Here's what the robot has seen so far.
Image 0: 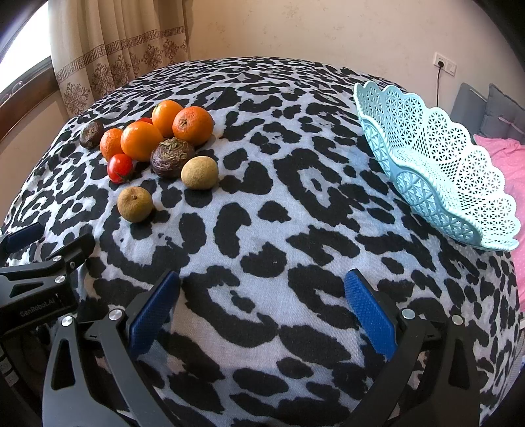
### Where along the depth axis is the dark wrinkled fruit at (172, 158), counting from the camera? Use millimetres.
144

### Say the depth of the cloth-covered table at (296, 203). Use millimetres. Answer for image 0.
139

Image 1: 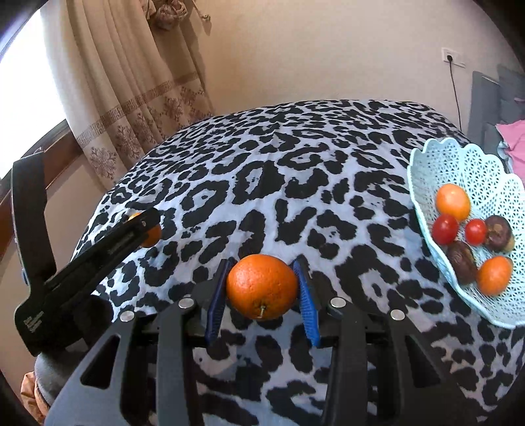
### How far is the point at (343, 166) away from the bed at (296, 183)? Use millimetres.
65

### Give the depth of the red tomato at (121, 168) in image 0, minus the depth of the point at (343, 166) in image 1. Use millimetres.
-88

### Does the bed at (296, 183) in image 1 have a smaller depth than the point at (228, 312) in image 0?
No

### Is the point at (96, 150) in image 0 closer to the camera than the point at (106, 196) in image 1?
Yes

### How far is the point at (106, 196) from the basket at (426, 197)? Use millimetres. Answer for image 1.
516

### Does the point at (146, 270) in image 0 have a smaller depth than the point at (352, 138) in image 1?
Yes

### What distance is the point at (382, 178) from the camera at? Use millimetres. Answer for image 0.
154

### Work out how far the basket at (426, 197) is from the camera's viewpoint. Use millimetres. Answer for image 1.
150

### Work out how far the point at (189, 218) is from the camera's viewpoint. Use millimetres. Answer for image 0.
132

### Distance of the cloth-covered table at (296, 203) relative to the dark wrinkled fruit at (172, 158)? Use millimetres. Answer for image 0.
101

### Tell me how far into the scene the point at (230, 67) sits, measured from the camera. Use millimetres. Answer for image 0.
331

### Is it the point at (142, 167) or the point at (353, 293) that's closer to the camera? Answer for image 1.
point at (353, 293)

